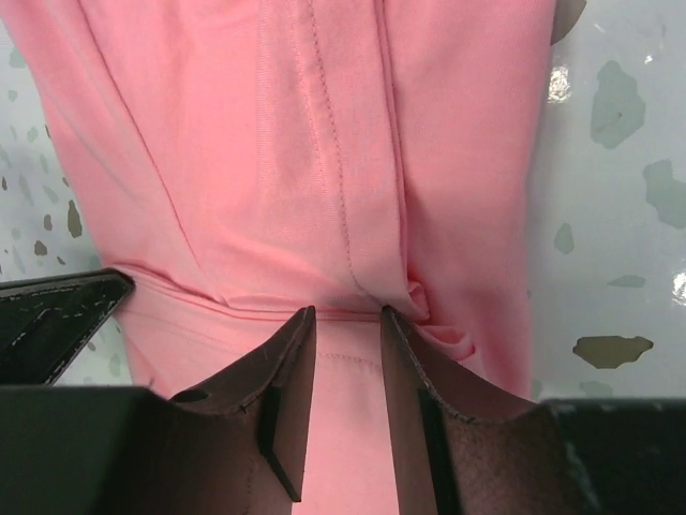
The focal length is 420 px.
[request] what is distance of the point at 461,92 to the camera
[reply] about 0.113 m
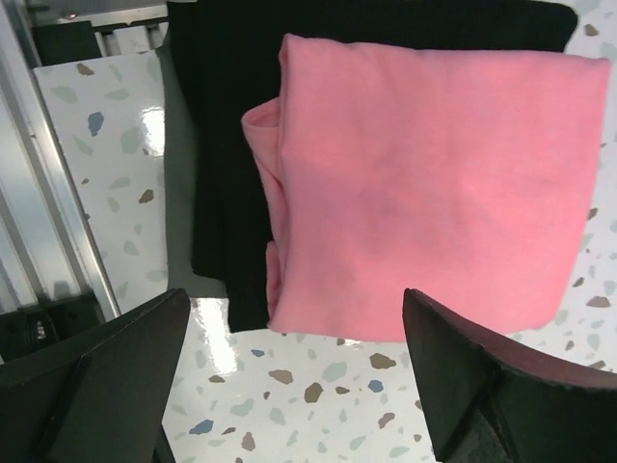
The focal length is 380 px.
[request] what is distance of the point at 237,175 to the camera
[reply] about 0.233 m
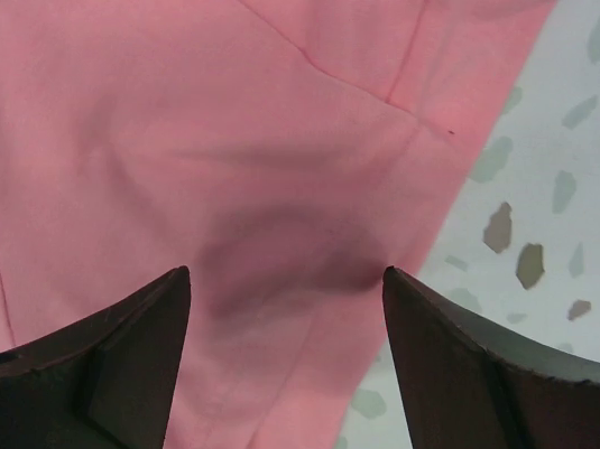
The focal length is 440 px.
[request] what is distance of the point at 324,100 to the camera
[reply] about 0.155 m
